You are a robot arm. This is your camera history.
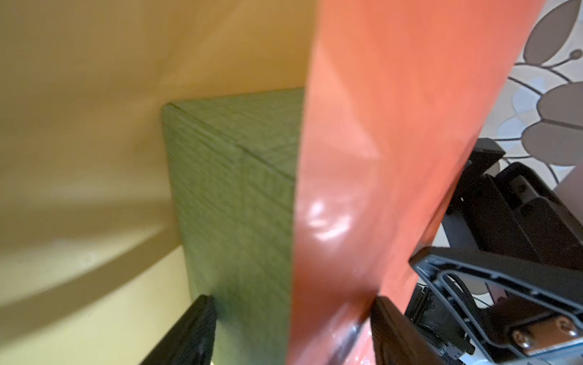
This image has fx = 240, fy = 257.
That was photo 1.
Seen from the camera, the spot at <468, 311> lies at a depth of 147 millimeters.
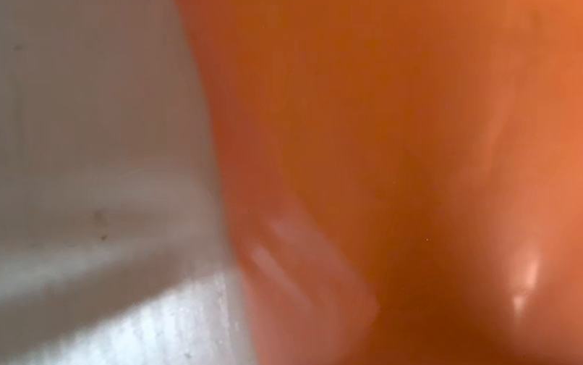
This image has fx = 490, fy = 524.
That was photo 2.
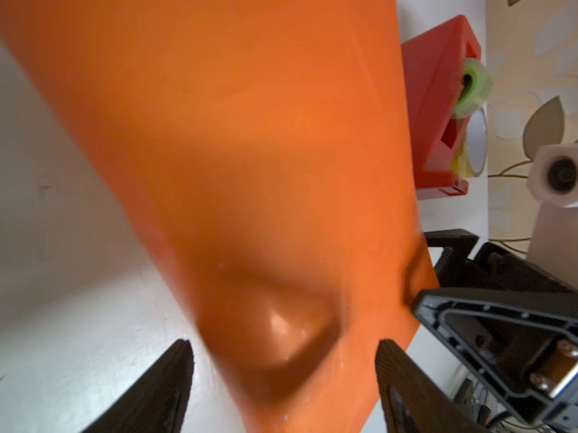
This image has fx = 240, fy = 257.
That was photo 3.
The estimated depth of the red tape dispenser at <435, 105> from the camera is 226 millimeters.
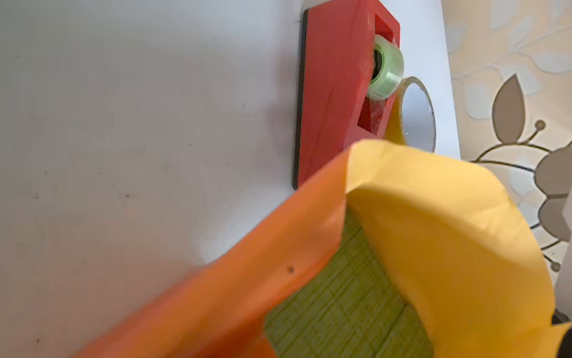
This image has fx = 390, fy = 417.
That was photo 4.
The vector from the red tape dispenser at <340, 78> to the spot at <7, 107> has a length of 193 millimeters.
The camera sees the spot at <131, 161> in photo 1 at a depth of 82 millimeters.
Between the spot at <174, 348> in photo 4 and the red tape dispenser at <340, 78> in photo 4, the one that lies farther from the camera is the red tape dispenser at <340, 78> in photo 4.
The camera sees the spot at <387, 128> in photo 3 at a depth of 109 millimeters.
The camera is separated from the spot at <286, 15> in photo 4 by 333 millimeters.
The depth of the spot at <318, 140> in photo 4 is 307 millimeters.
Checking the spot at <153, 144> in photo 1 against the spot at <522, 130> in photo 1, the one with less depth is the spot at <153, 144> in photo 1.
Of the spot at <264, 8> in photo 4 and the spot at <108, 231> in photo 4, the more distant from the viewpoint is the spot at <264, 8> in photo 4.
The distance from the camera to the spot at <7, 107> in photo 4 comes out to 203 millimeters.
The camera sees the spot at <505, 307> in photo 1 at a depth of 143 millimeters.
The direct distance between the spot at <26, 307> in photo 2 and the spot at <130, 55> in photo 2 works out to 51 millimeters.
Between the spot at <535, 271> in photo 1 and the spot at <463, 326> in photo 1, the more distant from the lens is the spot at <463, 326> in photo 1.
